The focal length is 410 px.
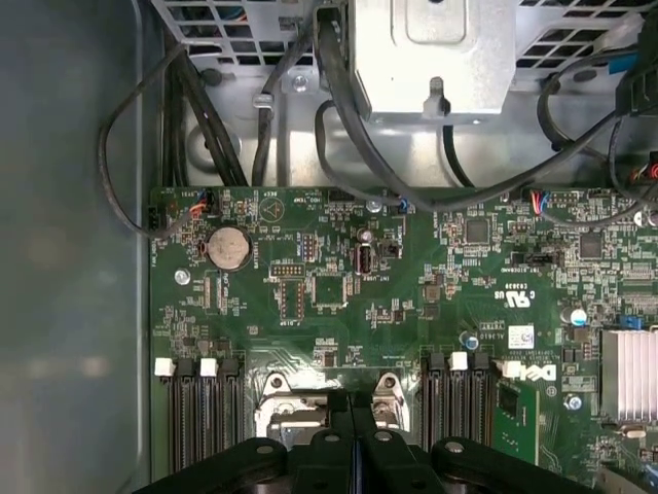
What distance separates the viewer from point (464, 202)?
194 mm

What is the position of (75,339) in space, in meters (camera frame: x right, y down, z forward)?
(-0.090, 0.031, 0.144)

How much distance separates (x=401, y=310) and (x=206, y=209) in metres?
0.105

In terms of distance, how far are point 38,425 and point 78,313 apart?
3.8 cm

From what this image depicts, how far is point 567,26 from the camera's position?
0.170m

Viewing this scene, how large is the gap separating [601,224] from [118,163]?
9.09 inches

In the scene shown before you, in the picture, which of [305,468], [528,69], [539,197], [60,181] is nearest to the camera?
[305,468]

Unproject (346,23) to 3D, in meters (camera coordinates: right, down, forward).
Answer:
(0.007, -0.074, 0.131)

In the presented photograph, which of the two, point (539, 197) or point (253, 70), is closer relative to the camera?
point (539, 197)

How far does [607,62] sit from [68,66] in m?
0.231

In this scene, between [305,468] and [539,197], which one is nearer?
[305,468]

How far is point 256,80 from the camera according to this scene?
21.7 cm

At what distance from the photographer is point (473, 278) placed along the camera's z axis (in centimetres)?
20.3

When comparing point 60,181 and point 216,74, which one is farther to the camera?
point 216,74

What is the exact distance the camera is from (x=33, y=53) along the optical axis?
122 mm

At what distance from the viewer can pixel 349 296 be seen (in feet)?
0.662

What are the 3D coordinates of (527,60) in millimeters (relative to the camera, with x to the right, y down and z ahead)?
(100, -95, 200)

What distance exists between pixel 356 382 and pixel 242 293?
0.071 metres

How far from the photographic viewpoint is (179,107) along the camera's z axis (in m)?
0.214

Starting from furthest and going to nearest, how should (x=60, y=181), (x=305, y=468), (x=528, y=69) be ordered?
(x=528, y=69), (x=60, y=181), (x=305, y=468)

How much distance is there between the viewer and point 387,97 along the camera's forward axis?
0.394 feet

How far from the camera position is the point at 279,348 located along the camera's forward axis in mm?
201

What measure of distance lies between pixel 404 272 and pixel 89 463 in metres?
0.154
